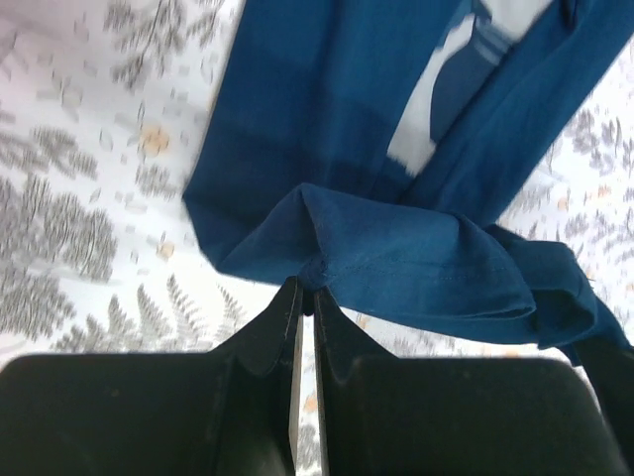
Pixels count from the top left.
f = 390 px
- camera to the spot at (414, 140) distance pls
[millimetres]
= 249
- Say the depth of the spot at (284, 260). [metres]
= 0.183
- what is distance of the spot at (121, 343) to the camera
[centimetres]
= 25.7
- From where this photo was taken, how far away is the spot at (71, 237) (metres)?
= 0.215
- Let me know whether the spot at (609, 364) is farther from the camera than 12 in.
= no
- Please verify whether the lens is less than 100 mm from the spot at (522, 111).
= no
